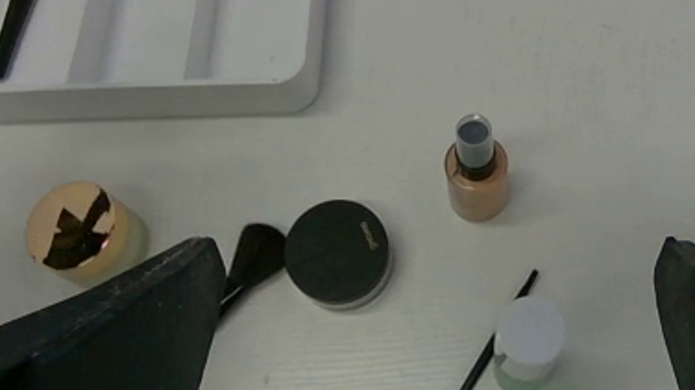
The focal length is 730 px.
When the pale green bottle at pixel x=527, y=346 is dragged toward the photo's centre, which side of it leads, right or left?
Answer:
left
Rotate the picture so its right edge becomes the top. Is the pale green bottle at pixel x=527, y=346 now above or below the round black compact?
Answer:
above
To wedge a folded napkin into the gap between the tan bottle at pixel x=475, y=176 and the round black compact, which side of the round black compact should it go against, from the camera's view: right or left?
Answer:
right
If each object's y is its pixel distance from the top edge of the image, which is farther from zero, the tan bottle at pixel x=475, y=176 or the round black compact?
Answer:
the round black compact
